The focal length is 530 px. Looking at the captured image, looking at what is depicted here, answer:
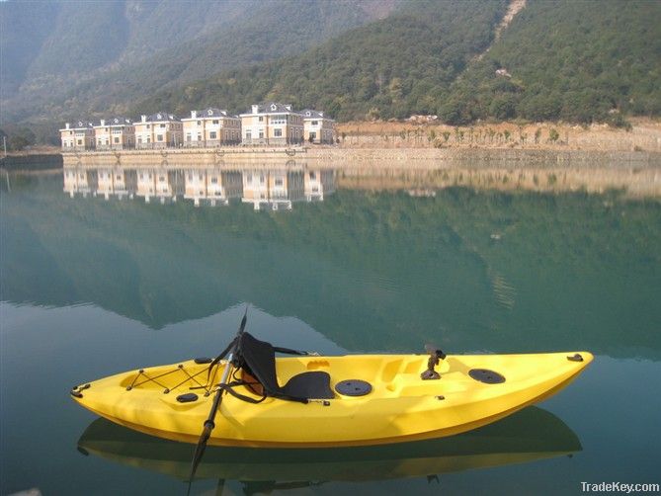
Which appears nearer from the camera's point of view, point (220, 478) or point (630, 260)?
point (220, 478)

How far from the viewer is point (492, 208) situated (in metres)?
22.2

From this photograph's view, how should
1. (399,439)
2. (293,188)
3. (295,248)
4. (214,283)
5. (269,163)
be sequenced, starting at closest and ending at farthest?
(399,439) → (214,283) → (295,248) → (293,188) → (269,163)

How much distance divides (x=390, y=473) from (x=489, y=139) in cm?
5816

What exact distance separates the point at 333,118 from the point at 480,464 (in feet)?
236

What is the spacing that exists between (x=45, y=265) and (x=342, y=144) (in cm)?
5433

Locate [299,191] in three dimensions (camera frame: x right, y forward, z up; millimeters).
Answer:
(-1685, 29392, 3129)

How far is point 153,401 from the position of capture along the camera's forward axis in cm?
504

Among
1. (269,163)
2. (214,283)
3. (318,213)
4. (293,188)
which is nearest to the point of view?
(214,283)

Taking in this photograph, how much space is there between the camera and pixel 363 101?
75.3m

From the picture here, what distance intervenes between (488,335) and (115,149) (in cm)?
7112

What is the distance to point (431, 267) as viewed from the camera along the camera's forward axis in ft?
43.7

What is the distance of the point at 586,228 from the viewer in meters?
18.2

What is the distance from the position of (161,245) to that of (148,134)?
59986mm

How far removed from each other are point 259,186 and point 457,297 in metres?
23.3

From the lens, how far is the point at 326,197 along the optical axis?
87.2ft

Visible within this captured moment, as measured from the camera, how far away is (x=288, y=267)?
13.6 meters

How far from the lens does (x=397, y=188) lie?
98.4 feet

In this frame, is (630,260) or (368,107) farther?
(368,107)

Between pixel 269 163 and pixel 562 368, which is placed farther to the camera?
pixel 269 163

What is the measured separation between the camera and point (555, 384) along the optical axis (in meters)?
5.17

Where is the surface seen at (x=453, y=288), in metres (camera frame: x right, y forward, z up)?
(2.68, 11.66, -0.87)

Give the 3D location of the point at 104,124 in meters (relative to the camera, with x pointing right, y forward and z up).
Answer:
(-31.48, 74.34, 17.12)
